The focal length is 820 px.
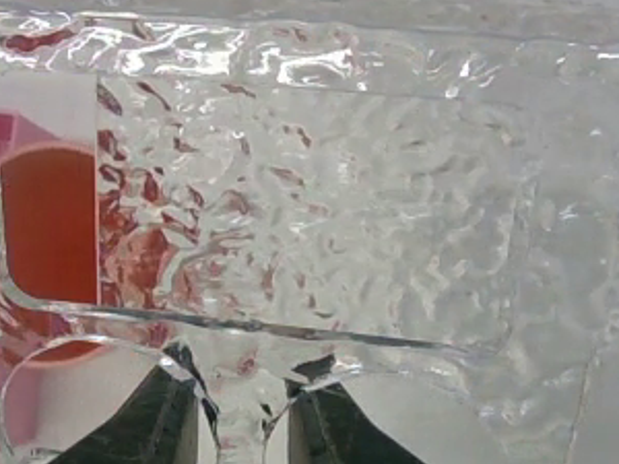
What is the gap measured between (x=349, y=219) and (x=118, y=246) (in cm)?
3.5

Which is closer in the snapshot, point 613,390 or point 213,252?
point 213,252

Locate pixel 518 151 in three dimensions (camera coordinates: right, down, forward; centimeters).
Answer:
(2.8, -1.1, 11.0)

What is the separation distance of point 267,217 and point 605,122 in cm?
4.7

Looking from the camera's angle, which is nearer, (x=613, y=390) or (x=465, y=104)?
(x=465, y=104)

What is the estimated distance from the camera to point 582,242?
4.42 inches

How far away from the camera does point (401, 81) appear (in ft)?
0.361

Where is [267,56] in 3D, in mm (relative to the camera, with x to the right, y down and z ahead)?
(-6, -24, 111)

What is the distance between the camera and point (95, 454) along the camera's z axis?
0.300ft

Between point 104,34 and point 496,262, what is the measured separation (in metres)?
0.062

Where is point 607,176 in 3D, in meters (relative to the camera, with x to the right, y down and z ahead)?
(0.039, -0.007, 0.109)

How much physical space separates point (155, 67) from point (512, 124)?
0.049m

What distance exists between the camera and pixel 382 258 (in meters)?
0.119

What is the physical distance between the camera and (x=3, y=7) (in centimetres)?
10.8

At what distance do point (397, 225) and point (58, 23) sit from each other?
5.4cm

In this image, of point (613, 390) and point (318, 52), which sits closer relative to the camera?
point (318, 52)

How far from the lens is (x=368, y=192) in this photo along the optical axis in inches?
4.60

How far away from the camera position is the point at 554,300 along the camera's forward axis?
0.115 m

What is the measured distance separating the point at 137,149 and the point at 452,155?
0.045 m

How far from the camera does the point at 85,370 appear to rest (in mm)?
427

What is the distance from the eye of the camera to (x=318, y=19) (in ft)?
0.360
